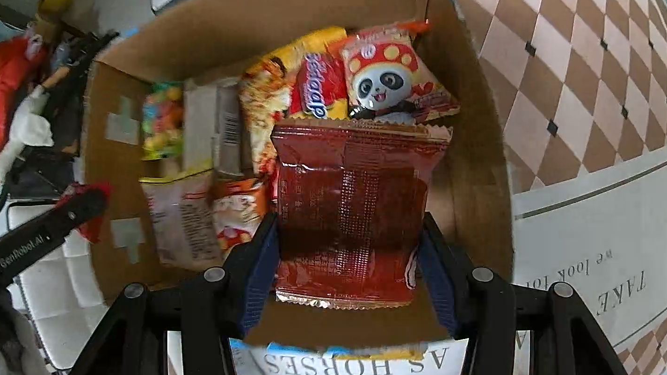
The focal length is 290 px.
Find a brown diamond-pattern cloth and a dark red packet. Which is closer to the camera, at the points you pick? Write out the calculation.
Brown diamond-pattern cloth: at (579, 59), depth: about 22.9 cm
Dark red packet: at (353, 182), depth: about 9.8 cm
Depths: 9.8 < 22.9
Closer to the camera: dark red packet
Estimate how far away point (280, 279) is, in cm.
10.4
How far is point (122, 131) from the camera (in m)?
0.248
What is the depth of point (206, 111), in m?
0.250
